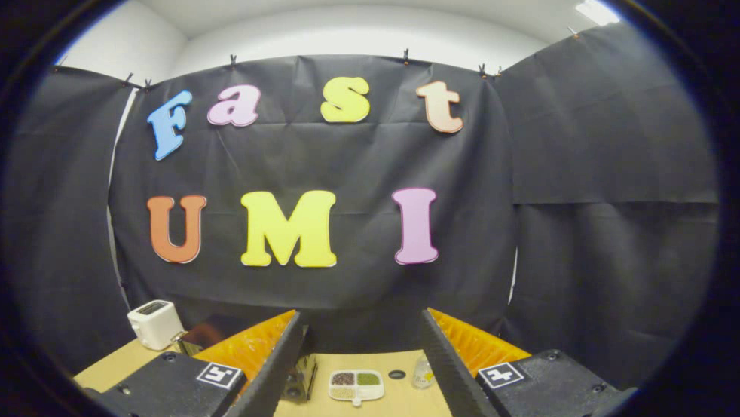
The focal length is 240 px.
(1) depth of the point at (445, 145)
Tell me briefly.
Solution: I'd say 88.2 cm.
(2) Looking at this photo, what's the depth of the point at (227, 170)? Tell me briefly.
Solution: Roughly 80.6 cm.
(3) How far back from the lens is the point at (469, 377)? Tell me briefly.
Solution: The depth is 6.5 cm.
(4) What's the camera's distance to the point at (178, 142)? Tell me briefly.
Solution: Roughly 76.3 cm from the viewpoint.
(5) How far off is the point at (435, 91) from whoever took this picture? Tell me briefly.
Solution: Depth: 89.0 cm.
